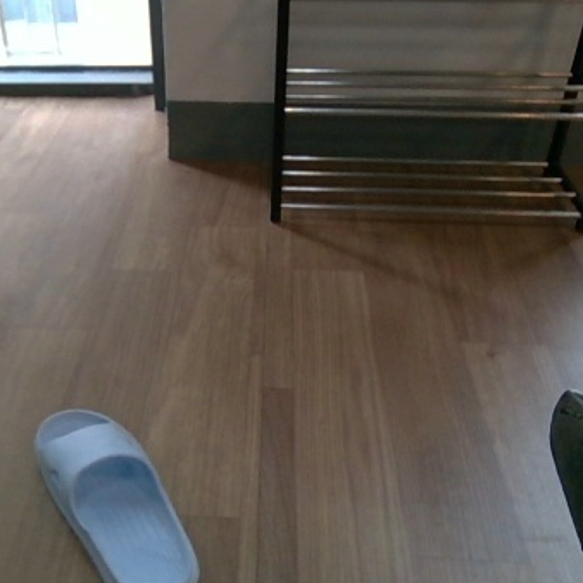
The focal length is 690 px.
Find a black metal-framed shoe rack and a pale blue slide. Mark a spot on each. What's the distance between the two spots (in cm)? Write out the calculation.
Black metal-framed shoe rack: at (385, 195), depth: about 121.7 cm
Pale blue slide: at (100, 478), depth: about 68.3 cm
Difference in the image plane: about 53.2 cm
Depth difference = 121.7 - 68.3 = 53.4 cm
Straight-line distance = sqrt(difference in the image plane^2 + depth difference^2) = sqrt(53.2^2 + 53.4^2) = 75.4 cm
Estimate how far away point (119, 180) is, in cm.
128.2
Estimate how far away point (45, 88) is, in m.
1.688
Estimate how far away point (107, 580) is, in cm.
60.7
